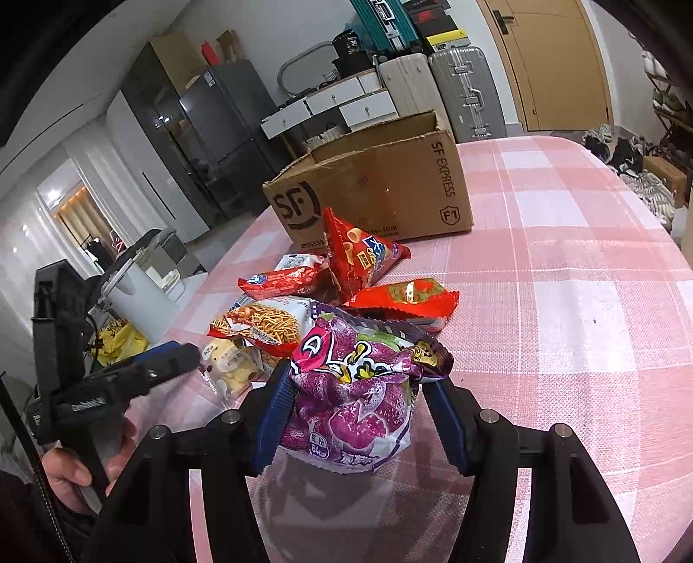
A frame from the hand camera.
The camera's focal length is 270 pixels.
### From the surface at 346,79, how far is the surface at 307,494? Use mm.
approx 2163 mm

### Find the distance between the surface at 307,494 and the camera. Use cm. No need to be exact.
Depth: 15 cm.

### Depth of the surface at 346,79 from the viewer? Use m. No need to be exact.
The depth is 1.44 m.

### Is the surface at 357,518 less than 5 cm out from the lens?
no

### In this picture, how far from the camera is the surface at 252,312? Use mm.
175 mm.

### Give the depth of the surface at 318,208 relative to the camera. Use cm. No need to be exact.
Roughly 29 cm from the viewpoint.

